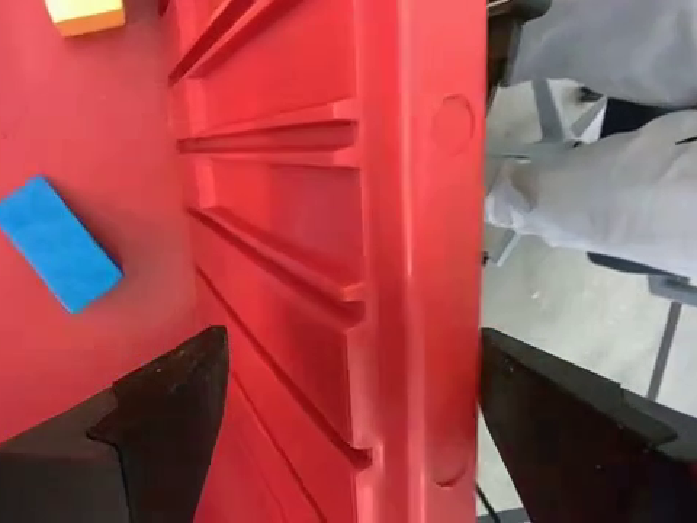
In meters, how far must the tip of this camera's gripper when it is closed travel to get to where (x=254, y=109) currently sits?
0.072

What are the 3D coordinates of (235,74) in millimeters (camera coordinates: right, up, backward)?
(-34, 57, -140)

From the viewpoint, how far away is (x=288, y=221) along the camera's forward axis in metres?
0.121

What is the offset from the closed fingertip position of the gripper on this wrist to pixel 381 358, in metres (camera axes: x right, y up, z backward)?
(0.006, 0.001, 0.017)

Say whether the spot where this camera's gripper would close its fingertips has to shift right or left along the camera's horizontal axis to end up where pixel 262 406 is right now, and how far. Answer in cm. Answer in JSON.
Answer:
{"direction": "left", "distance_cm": 2.8}

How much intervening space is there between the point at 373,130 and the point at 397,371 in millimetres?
44

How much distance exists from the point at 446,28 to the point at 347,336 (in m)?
0.057

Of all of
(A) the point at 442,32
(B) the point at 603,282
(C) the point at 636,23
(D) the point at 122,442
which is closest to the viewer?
(D) the point at 122,442

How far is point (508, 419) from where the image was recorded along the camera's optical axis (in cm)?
9.2

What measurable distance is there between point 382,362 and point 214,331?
0.037m

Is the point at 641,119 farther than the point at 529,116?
No

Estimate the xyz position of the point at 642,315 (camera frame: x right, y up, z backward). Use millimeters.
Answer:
(1056, -198, -1781)

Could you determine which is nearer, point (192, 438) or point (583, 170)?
point (192, 438)

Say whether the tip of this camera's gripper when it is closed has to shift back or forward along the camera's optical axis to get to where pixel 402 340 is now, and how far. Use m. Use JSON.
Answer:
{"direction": "back", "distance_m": 0.023}

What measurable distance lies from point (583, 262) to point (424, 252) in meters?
1.660

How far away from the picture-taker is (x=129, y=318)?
237 millimetres

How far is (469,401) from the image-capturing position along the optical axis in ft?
0.312

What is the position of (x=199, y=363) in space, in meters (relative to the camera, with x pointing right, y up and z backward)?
(-0.027, -0.019, -0.083)

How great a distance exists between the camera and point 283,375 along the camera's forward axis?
0.130 m

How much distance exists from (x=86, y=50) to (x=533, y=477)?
0.242 m

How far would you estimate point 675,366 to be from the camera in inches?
76.39

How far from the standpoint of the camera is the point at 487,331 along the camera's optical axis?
10.4cm

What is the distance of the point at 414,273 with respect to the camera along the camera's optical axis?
0.083 meters

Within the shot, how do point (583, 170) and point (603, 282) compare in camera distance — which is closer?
point (583, 170)

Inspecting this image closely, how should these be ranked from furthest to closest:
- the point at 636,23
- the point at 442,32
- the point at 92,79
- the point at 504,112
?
the point at 504,112 → the point at 636,23 → the point at 92,79 → the point at 442,32

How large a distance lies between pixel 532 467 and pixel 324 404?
0.149 ft

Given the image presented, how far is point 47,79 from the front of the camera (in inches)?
8.03
